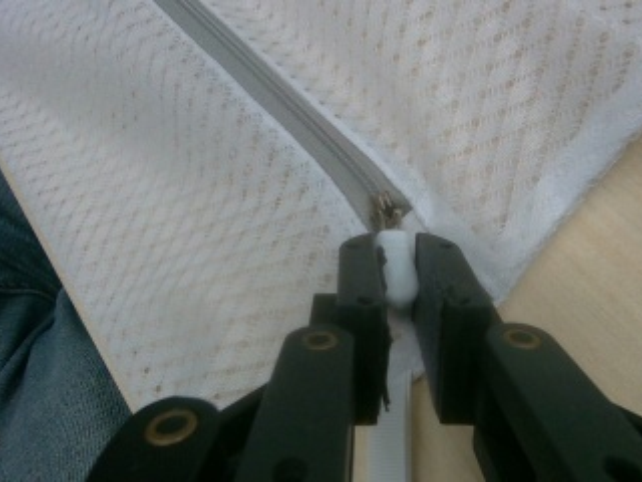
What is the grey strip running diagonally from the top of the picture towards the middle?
It is a zipper sewn into white fabric.
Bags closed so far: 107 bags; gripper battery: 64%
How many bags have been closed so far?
So far, 107 bags have been closed.
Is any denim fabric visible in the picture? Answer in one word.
Yes
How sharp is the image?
Slightly soft and grainy
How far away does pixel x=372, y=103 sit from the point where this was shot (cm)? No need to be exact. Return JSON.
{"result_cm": 14}
